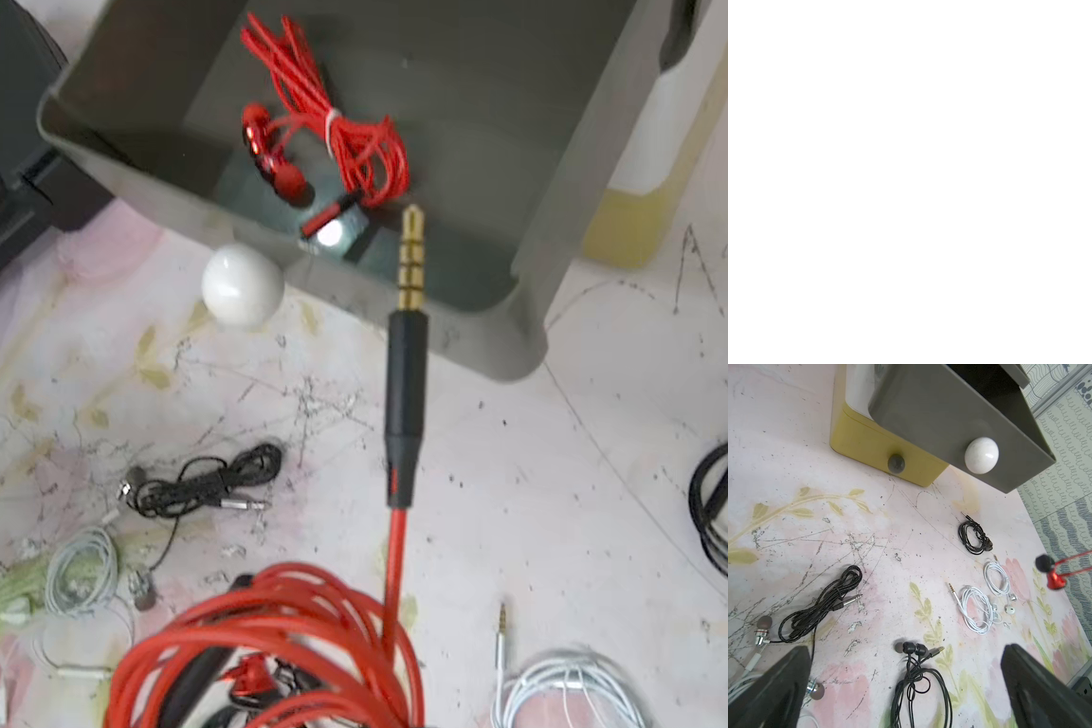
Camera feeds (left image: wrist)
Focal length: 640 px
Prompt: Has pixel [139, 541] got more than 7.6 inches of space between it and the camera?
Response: yep

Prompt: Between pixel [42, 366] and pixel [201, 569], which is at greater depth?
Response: pixel [42, 366]

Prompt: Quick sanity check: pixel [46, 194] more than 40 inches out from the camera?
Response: nope

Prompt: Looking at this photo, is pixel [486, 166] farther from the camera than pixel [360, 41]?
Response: nope

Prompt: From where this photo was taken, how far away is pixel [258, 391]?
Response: 16.6 inches

